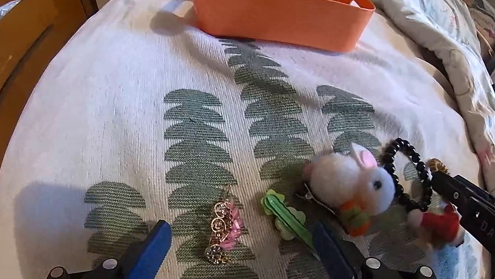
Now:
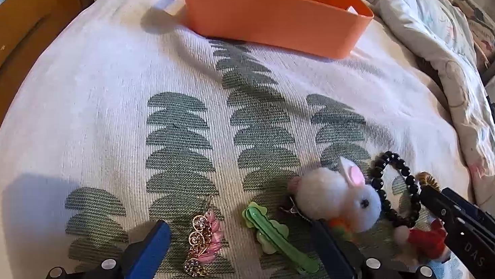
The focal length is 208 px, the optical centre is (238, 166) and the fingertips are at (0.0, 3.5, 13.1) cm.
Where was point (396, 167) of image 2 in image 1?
[406, 154]
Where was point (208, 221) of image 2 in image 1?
[228, 208]
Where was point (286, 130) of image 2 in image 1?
[298, 121]
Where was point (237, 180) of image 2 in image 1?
[254, 169]
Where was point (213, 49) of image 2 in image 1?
[223, 47]
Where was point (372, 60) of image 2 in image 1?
[377, 52]
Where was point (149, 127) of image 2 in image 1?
[166, 122]
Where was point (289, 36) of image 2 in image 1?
[296, 32]
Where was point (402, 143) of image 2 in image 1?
[411, 130]
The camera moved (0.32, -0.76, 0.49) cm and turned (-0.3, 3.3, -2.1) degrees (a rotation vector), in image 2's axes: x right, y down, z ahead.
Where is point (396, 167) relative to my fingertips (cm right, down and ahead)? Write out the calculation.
Same point in image 1: (406, 154)
Lens distortion: too large to triangulate
Estimated depth ≈ 14.9 cm
Right of the camera ≈ 14.3 cm
Down from the camera ≈ 0.1 cm
From the fingertips = (right, down, depth) - fingertips = (14.3, 0.1, 14.9) - (0.0, 3.5, 13.1) = (14.3, -3.4, 1.8) cm
Is that point where the fingertips would close? no
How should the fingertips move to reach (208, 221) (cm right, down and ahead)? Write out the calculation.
Same point in image 1: (228, 208)
Lens distortion: too large to triangulate
Estimated depth ≈ 11.7 cm
Right of the camera ≈ -1.8 cm
Down from the camera ≈ 3.2 cm
From the fingertips = (right, down, depth) - fingertips = (-1.8, 3.2, 11.7) - (0.0, 3.5, 13.1) = (-1.8, -0.3, -1.4) cm
Is that point where the fingertips would close? yes
